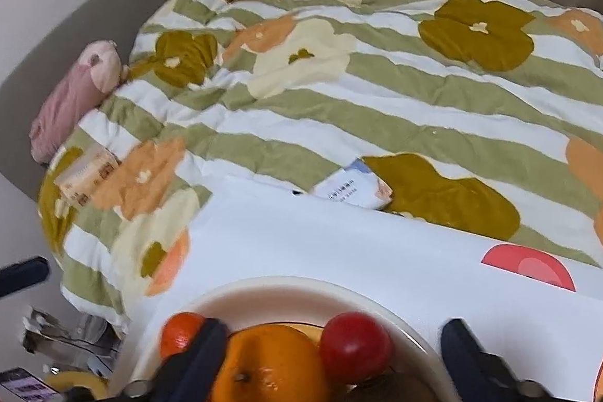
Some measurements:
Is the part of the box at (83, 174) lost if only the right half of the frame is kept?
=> Yes
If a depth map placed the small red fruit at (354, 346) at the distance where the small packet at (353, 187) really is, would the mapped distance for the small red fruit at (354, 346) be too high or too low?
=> Too high
